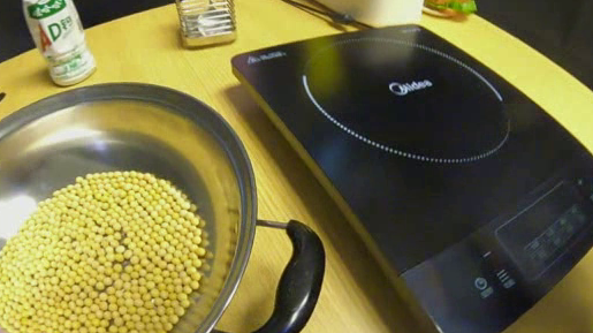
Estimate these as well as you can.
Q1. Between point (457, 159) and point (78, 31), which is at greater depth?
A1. point (78, 31)

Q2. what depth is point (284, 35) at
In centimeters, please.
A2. 52 cm

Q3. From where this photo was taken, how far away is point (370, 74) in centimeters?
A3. 34 cm

